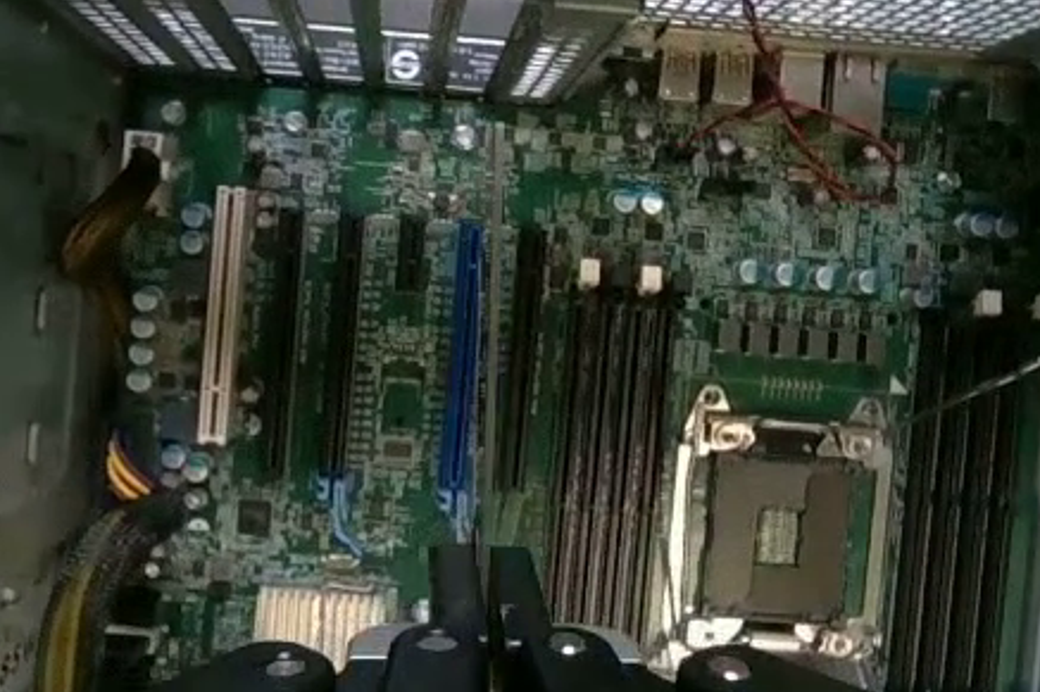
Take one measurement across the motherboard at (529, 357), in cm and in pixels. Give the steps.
True size ≈ 30.2 cm
Edge pixels: (126, 349), (1002, 368)
Size in the image = √((1002 - 126)² + (368 - 349)²) = 876 px
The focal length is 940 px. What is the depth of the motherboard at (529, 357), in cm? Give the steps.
Depth = focal length × true size / size in the image = 940 × 30.2 / 876 = 32.4 cm
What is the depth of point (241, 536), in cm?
32.5
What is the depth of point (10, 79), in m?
0.232
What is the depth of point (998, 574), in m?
0.325
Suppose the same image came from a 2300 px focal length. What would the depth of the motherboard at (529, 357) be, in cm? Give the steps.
Depth = focal length × true size / size in the image = 2300 × 30.2 / 876 = 79.3 cm
